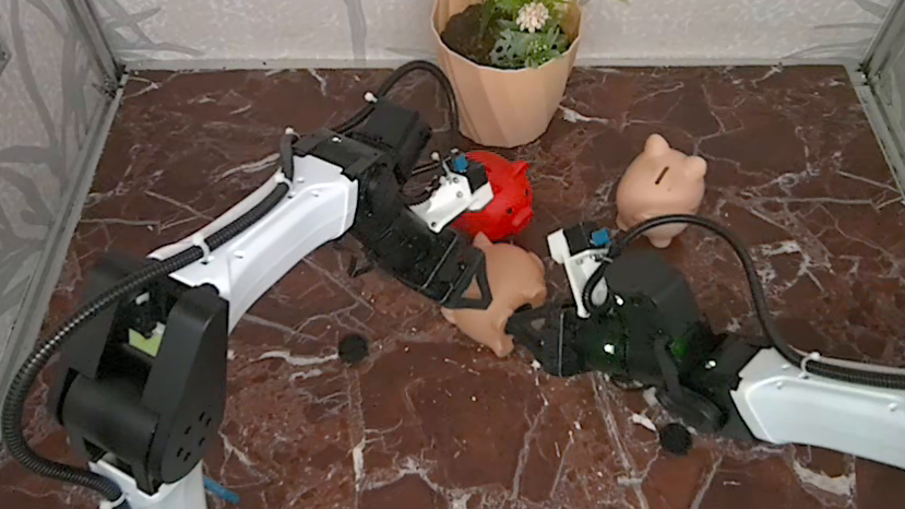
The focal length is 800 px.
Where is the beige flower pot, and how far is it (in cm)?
(509, 69), 98.0 cm
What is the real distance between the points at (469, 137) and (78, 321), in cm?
71.5
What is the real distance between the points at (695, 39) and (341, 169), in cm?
77.6
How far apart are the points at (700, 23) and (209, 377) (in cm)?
95.4
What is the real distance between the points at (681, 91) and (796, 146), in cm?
17.9
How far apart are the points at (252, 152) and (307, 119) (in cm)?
9.3
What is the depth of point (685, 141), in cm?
114.8
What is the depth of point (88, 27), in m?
1.174
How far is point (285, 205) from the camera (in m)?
0.593
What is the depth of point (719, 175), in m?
1.105
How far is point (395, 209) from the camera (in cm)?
76.4
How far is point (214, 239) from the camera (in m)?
0.531
